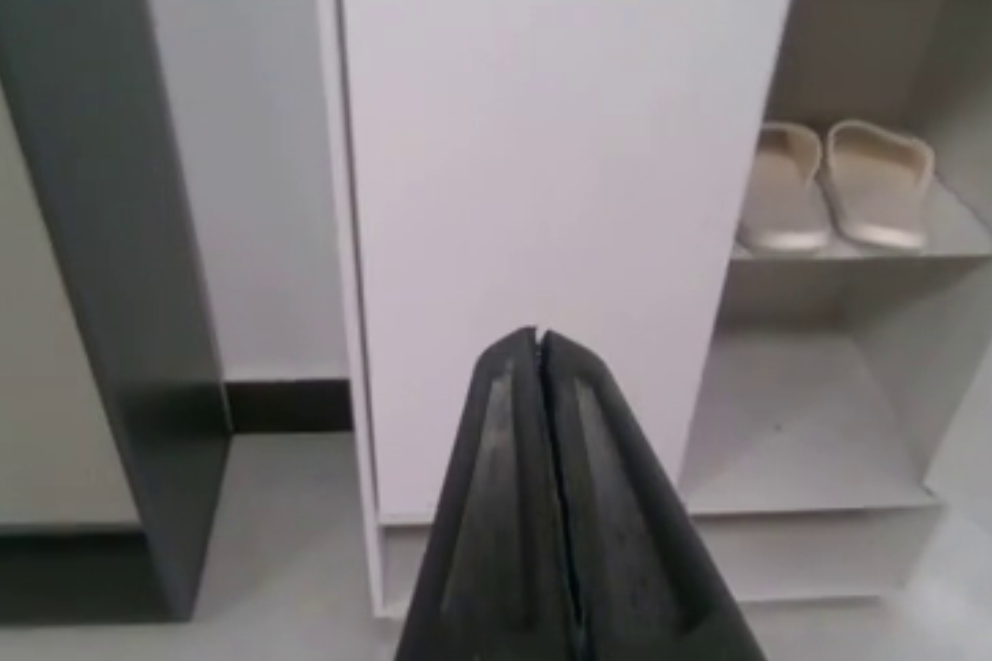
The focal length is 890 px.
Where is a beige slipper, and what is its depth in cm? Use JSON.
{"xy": [881, 159], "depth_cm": 64.1}
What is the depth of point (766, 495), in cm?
67.2
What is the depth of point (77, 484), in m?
0.61
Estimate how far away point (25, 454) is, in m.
0.59
